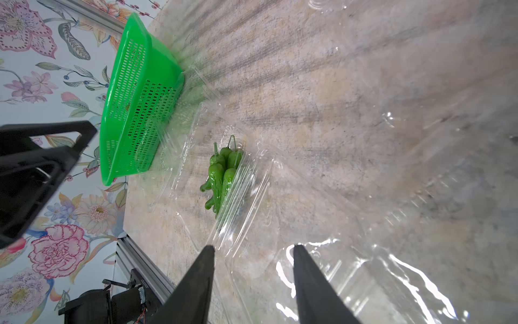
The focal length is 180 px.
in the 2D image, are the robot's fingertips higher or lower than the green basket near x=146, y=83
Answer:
Lower
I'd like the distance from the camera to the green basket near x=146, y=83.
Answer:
36.1 centimeters
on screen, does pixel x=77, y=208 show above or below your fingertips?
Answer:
Above
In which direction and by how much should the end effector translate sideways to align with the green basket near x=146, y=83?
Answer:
Left 21.5 centimeters
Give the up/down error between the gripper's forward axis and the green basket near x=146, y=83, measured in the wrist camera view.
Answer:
Up 4.5 centimeters
